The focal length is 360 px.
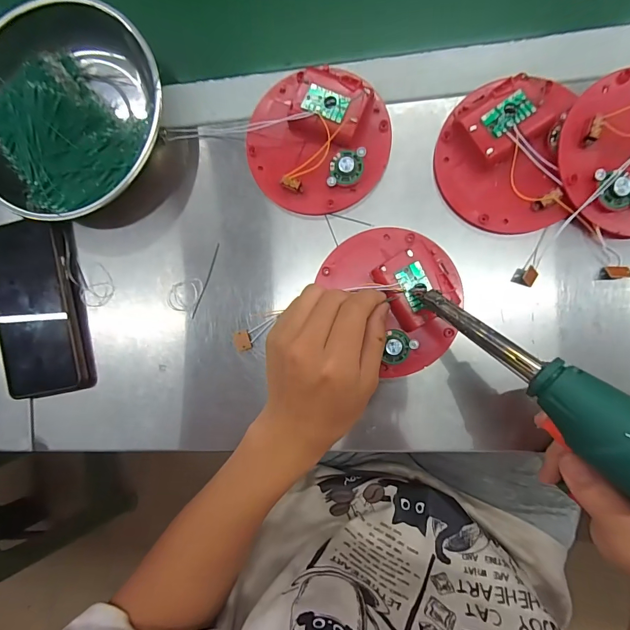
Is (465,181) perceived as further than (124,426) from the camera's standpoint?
No

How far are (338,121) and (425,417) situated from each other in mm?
495

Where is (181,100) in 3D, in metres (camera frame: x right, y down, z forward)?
(-0.125, -0.199, 0.347)

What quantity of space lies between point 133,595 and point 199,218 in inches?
12.84

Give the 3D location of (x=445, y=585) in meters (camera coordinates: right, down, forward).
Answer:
(0.115, 0.238, 0.307)

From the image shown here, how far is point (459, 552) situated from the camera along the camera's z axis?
0.329 metres

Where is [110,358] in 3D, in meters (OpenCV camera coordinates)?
(-0.194, 0.042, 0.342)

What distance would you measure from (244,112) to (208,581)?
407 millimetres

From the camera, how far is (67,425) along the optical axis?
345mm

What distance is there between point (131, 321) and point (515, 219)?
346 mm

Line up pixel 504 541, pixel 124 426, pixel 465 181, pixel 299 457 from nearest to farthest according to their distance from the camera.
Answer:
1. pixel 299 457
2. pixel 465 181
3. pixel 124 426
4. pixel 504 541

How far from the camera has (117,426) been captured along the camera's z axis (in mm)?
335

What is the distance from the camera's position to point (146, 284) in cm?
33.7

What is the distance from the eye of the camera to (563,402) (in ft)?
0.619

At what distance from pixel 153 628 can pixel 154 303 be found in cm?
26.2

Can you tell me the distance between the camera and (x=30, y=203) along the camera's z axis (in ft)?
1.092

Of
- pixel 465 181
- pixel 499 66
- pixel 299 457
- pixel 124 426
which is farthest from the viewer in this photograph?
pixel 499 66

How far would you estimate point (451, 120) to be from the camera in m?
0.303

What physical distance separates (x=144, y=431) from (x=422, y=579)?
28.2 centimetres

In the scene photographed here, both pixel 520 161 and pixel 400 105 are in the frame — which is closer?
pixel 520 161

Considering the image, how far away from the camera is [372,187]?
31.4 centimetres

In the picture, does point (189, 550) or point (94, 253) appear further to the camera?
point (94, 253)

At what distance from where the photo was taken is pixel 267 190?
1.058 ft
